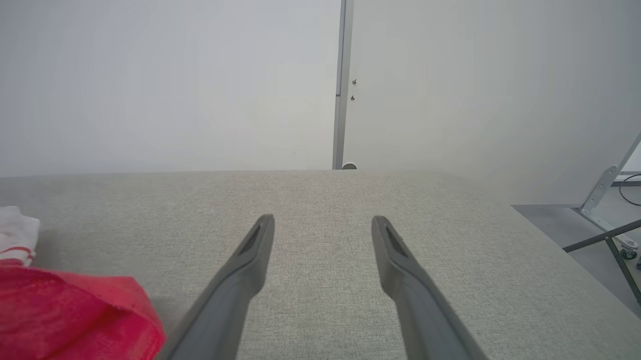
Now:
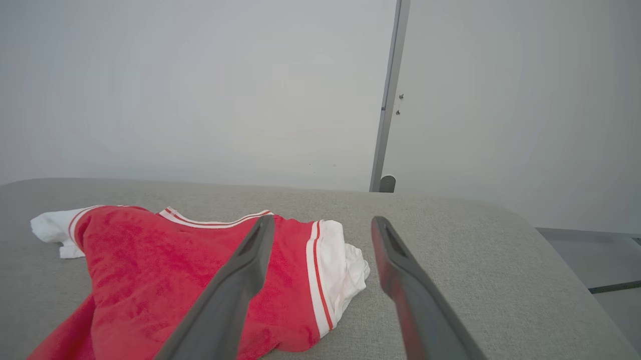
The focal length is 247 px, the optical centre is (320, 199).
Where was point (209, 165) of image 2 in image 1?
[158, 161]
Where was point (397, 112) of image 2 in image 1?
[352, 97]
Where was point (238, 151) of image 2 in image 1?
[190, 143]
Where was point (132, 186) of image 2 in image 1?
[63, 178]
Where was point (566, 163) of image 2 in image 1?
[507, 141]
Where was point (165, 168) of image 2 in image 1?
[106, 168]
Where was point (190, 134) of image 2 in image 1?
[133, 127]
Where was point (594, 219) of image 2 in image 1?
[537, 192]
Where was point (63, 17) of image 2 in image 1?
out of view
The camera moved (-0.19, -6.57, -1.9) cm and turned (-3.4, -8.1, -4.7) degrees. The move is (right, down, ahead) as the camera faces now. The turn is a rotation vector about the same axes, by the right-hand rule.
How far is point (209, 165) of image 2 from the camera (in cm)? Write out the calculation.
In image 1: (158, 161)
Lens distortion: small
Without the rotation = (158, 161) rotated by (3.4, 8.1, 4.7) degrees = (206, 138)
Disparity in y = 138 − 165 = -27 px
Pixels from centre = 138 − 199 = -61 px
Depth = (focal length × move down − pixels from centre × move ahead) ÷ disparity = (247 × (-6.57) − (-61) × (-1.9)) ÷ (-27) = (-1622.79 − 115.9) ÷ (-27) = -1738.69 ÷ (-27) = 64.4 cm
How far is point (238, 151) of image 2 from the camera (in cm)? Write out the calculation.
In image 1: (190, 143)
Lens distortion: small
Without the rotation = (190, 143) rotated by (3.4, 8.1, 4.7) degrees = (235, 123)
Disparity in y = 123 − 151 = -28 px
Pixels from centre = 123 − 199 = -76 px
Depth = (focal length × move down − pixels from centre × move ahead) ÷ disparity = (247 × (-6.57) − (-76) × (-1.9)) ÷ (-28) = (-1622.79 − 144.4) ÷ (-28) = -1767.19 ÷ (-28) = 63.1 cm
